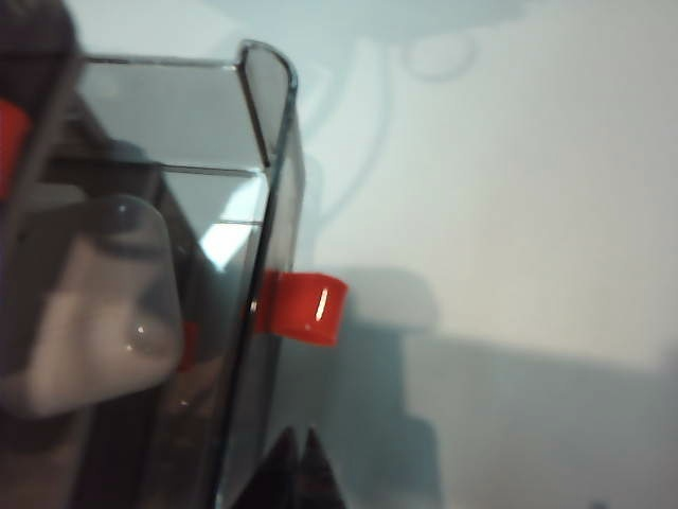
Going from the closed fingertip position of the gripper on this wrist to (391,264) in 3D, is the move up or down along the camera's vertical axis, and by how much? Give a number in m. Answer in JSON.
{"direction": "up", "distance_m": 0.034}

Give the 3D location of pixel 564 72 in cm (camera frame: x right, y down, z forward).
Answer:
(11.4, -9.7, 25.6)

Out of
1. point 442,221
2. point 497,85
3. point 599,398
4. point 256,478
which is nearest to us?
point 256,478

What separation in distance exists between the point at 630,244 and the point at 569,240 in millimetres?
25

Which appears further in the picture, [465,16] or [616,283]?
[465,16]

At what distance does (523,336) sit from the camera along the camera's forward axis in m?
0.19

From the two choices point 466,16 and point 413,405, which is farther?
point 466,16

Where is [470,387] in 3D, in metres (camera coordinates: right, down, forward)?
(0.045, 0.049, 0.178)

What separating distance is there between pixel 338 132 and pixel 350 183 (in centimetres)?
3.2

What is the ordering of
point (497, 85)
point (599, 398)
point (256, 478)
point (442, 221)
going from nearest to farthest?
point (256, 478) → point (599, 398) → point (442, 221) → point (497, 85)

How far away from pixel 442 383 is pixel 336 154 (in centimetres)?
11.7

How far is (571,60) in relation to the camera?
0.852 ft

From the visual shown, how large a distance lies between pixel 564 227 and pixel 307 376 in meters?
0.13

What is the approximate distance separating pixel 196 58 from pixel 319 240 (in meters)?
0.14

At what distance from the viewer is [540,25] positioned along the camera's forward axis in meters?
0.27

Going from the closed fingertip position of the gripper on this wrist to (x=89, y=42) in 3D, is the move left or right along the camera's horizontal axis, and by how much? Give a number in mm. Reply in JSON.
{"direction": "left", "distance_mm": 135}

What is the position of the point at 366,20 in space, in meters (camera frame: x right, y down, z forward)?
(0.010, -0.135, 0.278)

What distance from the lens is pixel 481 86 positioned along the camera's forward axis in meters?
0.25

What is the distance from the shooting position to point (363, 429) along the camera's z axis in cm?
17.2

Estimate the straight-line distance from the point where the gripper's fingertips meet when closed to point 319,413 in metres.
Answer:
0.08

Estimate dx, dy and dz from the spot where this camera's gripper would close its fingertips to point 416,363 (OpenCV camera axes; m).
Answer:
(0.036, 0.003, 0.088)

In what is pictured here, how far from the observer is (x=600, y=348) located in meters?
0.18

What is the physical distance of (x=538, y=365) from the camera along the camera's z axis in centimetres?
18.2

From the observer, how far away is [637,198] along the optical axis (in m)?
0.22

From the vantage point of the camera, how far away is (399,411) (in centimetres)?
17.5

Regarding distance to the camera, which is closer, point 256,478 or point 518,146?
point 256,478
